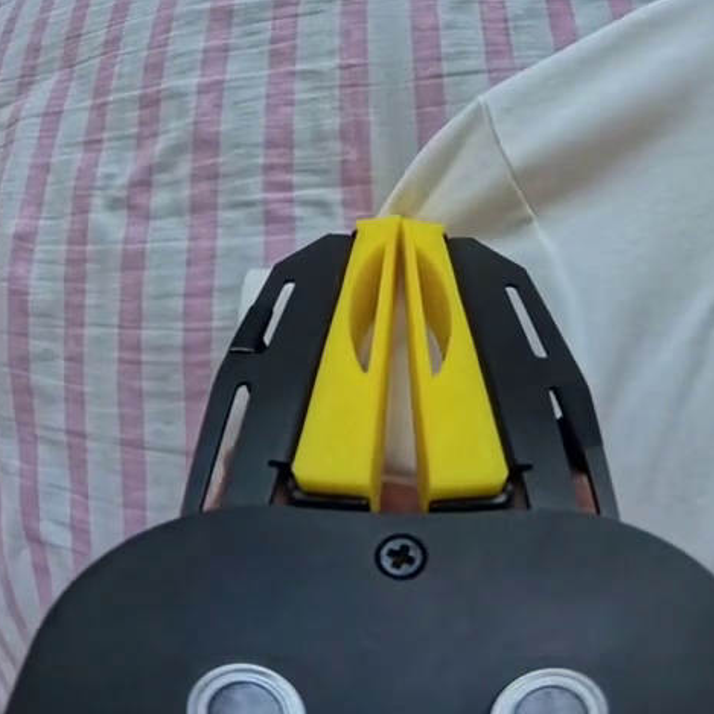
| point 75,238/point 457,73 farther from lens | Point 75,238 |
| point 463,197/point 445,480 farther from lens | Point 463,197 |
| point 463,133/point 96,326 farther from lens | Point 96,326 |
